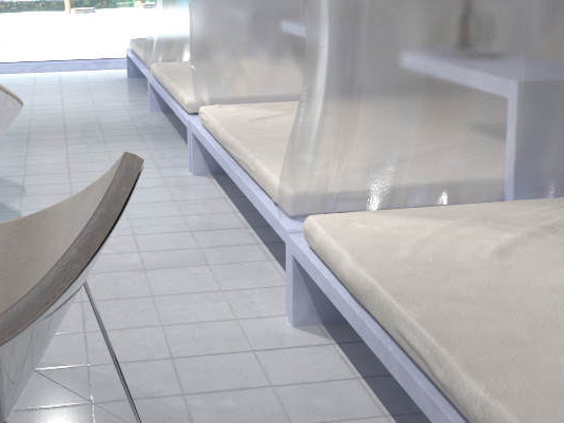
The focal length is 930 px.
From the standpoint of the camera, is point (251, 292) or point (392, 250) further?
point (251, 292)

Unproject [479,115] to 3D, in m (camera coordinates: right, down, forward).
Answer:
(0.64, -0.32, 3.12)

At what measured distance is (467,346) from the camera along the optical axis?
194 centimetres

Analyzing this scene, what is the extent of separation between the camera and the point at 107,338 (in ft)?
7.09

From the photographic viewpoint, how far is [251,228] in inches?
163

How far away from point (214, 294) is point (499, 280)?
1294 millimetres

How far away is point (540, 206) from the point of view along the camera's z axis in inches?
116

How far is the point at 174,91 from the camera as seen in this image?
5719 millimetres

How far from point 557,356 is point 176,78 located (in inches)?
177

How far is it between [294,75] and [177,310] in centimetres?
232

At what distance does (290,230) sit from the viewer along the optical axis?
10.1ft

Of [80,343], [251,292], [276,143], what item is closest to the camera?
[80,343]

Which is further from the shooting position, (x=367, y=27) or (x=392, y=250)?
(x=367, y=27)

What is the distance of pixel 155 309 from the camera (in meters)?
3.21

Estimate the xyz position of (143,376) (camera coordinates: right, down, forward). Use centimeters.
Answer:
(-40, 47, 271)

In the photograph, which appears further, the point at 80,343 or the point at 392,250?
the point at 80,343

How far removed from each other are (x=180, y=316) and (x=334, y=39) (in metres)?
1.05

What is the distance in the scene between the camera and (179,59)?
7200 millimetres

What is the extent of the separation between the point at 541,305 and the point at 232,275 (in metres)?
1.58

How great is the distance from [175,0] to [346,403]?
5.11 m

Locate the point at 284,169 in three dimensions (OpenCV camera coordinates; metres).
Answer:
(0.01, -0.14, 3.03)

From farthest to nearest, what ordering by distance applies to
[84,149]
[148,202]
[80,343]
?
[84,149], [148,202], [80,343]

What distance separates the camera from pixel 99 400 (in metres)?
2.57
